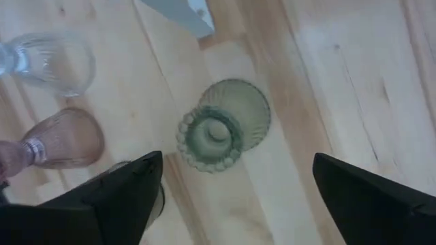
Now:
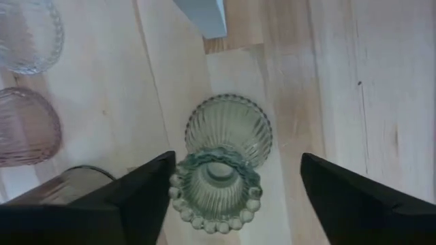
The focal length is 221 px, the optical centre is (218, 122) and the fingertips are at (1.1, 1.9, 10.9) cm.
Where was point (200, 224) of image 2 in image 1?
[204, 168]
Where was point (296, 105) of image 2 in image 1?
[285, 77]
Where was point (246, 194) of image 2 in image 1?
[232, 146]
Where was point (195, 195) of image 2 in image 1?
[198, 149]
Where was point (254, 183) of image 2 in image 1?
[238, 138]
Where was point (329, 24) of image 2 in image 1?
[298, 4]
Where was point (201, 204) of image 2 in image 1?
[204, 155]
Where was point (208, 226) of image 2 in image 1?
[210, 169]
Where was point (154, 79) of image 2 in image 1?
[166, 80]
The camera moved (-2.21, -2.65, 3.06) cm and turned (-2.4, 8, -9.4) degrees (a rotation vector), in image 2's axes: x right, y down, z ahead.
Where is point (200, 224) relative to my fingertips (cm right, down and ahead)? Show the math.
Match in image 1: (204, 168)
Lens distortion: small
Corrected for the turn = (204, 168) rotated by (2.4, -8, 9.4) degrees = (166, 154)
Parallax in y = 154 − 224 = -70 px
Pixels from centre = 154 − 122 = 32 px
Depth = (focal length × move down − pixels from centre × move ahead) ÷ parallax = (221 × (-2.65) − 32 × 3.06) ÷ (-70) = (-585.65 − 97.92) ÷ (-70) = -683.57 ÷ (-70) = 9.8 cm
Right of the camera = (x − centre x) × depth ÷ focal length = (200 − 218) × 9.8 ÷ 221 = -0.8 cm
Down from the camera = (y − centre y) × depth ÷ focal length = (224 − 122) × 9.8 ÷ 221 = 4.5 cm
From the fingertips = (right, down, depth) − fingertips = (-0.8, 4.5, 9.8) − (1.1, 1.9, 10.9) = (-1.9, 2.6, -1.1) cm
Between the fingers? no
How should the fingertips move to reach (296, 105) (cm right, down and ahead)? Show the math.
Match in image 1: (285, 77)
Lens distortion: small
Corrected for the turn = (285, 77) rotated by (2.4, -8, 9.4) degrees = (260, 78)
Parallax in x = 260 − 296 = -36 px
Pixels from centre = 260 − 218 = 42 px
Depth = (focal length × move right − pixels from centre × move ahead) ÷ parallax = (221 × (-2.21) − 42 × 3.06) ÷ (-36) = (-488.41 − 128.52) ÷ (-36) = -616.93 ÷ (-36) = 17.1 cm
Right of the camera = (x − centre x) × depth ÷ focal length = (296 − 218) × 17.1 ÷ 221 = 6.0 cm
Down from the camera = (y − centre y) × depth ÷ focal length = (105 − 122) × 17.1 ÷ 221 = -1.3 cm
From the fingertips = (right, down, depth) − fingertips = (6.0, -1.3, 17.1) − (1.1, 1.9, 10.9) = (4.9, -3.2, 6.2) cm
Between the fingers? no
